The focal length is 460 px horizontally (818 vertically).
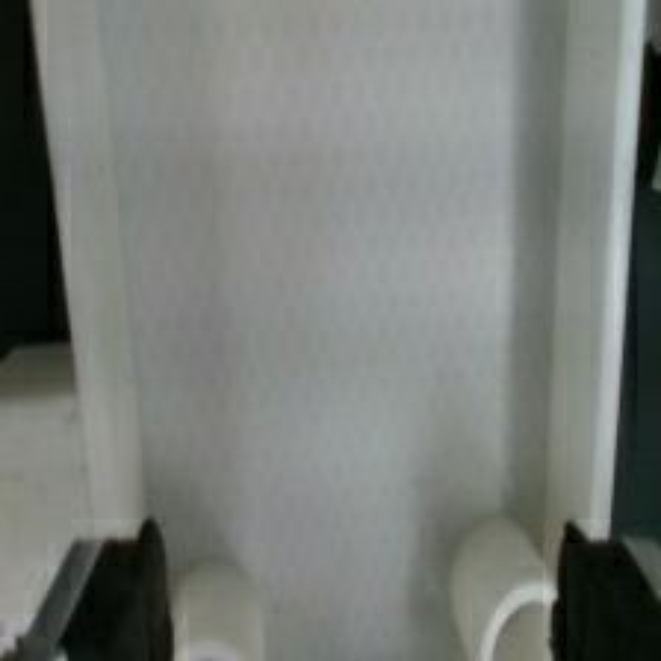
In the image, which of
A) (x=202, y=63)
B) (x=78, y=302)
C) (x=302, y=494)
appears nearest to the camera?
(x=78, y=302)

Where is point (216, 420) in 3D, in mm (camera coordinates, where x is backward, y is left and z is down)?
(-155, 39, 18)

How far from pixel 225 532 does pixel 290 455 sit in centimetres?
2.7

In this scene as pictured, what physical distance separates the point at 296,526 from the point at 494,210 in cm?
9.1

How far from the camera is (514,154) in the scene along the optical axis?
0.154 m

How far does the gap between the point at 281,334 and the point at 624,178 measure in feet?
0.356

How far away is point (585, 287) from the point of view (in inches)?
5.98

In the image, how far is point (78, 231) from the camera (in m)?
0.118

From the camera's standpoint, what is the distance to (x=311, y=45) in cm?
14.4

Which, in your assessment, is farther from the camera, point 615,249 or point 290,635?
point 290,635

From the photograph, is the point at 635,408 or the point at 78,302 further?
the point at 635,408

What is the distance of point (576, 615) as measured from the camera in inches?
3.15

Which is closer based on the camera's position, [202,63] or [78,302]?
[78,302]

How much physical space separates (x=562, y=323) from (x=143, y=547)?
14.0 cm

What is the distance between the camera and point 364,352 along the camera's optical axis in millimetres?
158

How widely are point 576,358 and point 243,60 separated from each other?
0.399 feet

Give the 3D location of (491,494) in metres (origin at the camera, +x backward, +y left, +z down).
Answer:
(-0.171, -0.057, 0.035)

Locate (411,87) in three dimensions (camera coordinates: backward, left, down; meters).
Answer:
(-0.147, -0.024, -0.042)

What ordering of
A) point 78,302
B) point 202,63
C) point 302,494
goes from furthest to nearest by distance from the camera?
point 302,494
point 202,63
point 78,302

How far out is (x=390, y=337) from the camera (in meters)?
0.158

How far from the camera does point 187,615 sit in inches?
5.79

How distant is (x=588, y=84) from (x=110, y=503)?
0.159m

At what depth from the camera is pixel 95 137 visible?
12.9 cm
